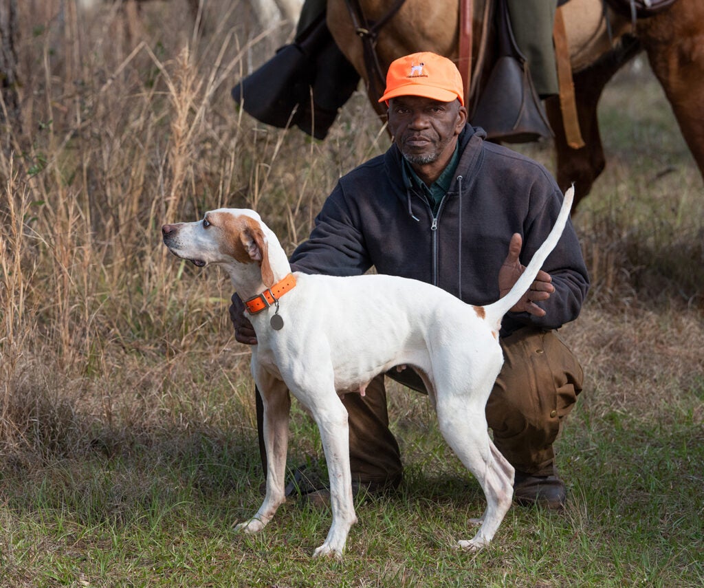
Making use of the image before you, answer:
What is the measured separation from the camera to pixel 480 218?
256 inches

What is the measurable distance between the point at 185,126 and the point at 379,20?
3.55 ft

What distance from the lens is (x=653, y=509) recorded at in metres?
6.60

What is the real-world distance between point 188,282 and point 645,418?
2698 mm

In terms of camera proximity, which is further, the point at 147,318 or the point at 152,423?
the point at 147,318

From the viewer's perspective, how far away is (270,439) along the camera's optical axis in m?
6.15

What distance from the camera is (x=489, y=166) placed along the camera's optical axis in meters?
6.55

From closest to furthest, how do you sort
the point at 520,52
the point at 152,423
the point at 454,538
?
1. the point at 454,538
2. the point at 152,423
3. the point at 520,52

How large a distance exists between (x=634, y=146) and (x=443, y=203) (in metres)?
10.9

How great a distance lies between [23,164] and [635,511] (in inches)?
137

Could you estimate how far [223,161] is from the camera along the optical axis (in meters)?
10.4

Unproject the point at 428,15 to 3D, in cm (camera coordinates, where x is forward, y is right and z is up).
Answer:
(870, 35, 128)

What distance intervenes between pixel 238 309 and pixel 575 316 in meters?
1.18

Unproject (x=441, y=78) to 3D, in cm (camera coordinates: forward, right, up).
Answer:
(608, 29, 69)

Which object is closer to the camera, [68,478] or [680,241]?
[68,478]

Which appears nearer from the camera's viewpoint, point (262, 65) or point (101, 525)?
point (101, 525)

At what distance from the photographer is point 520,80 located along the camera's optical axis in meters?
8.91

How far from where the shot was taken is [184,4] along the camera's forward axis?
1594 cm

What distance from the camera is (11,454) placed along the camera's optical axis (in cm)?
695

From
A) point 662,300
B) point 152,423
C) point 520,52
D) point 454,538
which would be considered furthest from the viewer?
point 662,300

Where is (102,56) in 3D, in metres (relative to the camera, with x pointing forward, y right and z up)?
(12.26, -1.62, 1.54)

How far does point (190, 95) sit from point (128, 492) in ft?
9.86

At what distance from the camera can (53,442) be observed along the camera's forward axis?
728 centimetres
